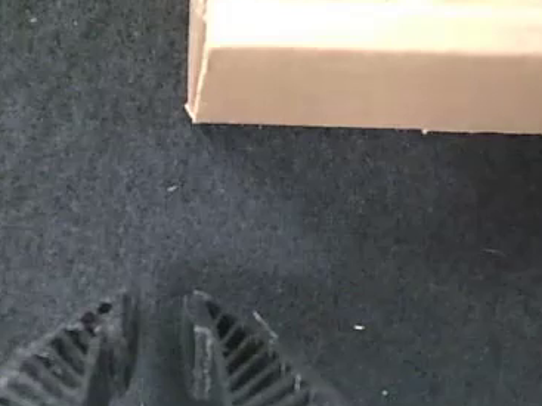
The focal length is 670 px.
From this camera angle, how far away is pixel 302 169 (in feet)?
0.470

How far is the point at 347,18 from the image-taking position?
0.090 metres

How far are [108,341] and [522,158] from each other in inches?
3.72

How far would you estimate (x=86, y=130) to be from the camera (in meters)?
0.136

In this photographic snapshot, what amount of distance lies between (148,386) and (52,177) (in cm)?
4.7

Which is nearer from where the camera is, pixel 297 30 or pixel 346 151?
pixel 297 30

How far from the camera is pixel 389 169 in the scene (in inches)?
5.69

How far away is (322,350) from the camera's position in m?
0.139

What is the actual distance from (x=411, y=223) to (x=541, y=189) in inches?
1.12

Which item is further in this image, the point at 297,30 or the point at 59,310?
the point at 59,310

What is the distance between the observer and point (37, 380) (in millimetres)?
96

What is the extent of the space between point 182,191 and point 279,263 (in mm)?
25

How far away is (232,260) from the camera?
5.44 inches

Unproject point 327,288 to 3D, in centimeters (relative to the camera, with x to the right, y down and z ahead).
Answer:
(1.1, 1.8, 14.0)

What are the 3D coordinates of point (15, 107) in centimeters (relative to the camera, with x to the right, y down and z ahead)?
(-5.3, -2.0, 13.4)

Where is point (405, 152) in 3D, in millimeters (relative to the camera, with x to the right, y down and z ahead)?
(28, -11, 146)

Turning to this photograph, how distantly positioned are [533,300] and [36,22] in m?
0.118

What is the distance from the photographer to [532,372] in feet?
0.470

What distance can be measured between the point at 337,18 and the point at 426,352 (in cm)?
7.8

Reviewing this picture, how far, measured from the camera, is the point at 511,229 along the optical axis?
0.480 ft
